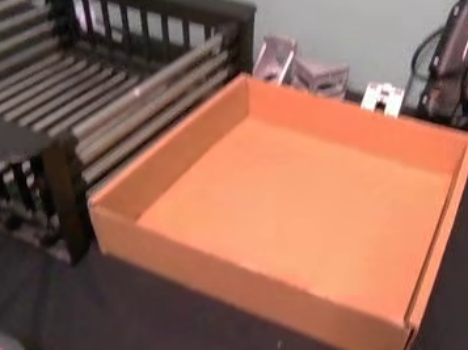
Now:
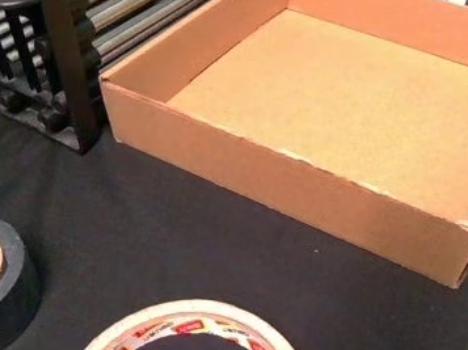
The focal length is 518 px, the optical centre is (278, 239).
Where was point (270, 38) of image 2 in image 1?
[233, 147]
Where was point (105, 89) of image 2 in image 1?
[93, 214]
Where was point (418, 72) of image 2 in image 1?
[362, 173]
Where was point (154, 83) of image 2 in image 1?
[133, 200]
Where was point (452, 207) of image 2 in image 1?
[388, 303]
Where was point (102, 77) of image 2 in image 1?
[90, 203]
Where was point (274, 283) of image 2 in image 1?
out of view
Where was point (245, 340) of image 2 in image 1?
out of view
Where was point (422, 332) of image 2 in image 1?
out of view
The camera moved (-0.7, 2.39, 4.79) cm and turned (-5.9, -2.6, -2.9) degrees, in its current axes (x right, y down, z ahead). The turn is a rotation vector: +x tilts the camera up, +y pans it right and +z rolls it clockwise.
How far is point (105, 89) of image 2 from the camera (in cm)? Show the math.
Same point in image 1: (93, 214)
Lens distortion: small
With the camera's turn undone = (93, 214) rotated by (5.9, 2.6, 2.9) degrees = (120, 152)
Parallax in y = 152 − 89 = 63 px
Pixels from centre = 152 − 239 = -87 px
Depth = (focal length × move down − pixels from centre × move ahead) / parallax = (518 × 2.39 − (-87) × 4.79) / 63 = (1238.02 − (-416.73)) / 63 = 1654.75 / 63 = 26.3 cm
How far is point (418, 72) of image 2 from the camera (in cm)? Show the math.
Same point in image 1: (362, 173)
Lens distortion: small
With the camera's turn undone = (362, 173) rotated by (5.9, 2.6, 2.9) degrees = (393, 122)
Parallax in y = 122 − 72 = 50 px
Pixels from centre = 122 − 239 = -117 px
Depth = (focal length × move down − pixels from centre × move ahead) / parallax = (518 × 2.39 − (-117) × 4.79) / 50 = (1238.02 − (-560.43)) / 50 = 1798.45 / 50 = 36.0 cm
